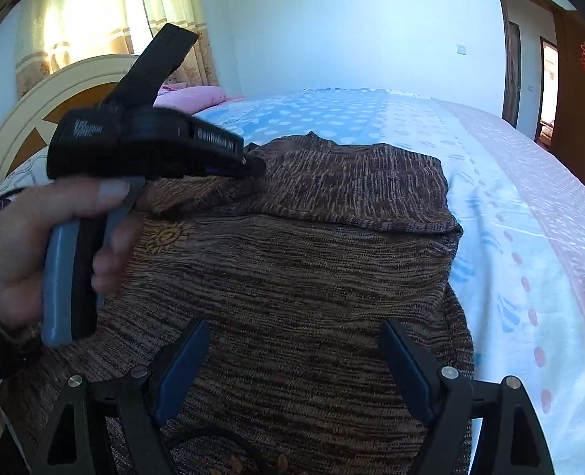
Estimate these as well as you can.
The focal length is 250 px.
the depth at the brown knitted sweater @ (310, 266)?
1. 0.164 m
2. 0.084 m
1

the depth at the bed sheet @ (493, 225)?
1. 0.291 m
2. 0.184 m
3. 0.733 m
4. 0.462 m
2

the depth at the spot at pixel (299, 193)?
1. 0.717 m
2. 0.234 m
3. 0.494 m
4. 0.340 m
2

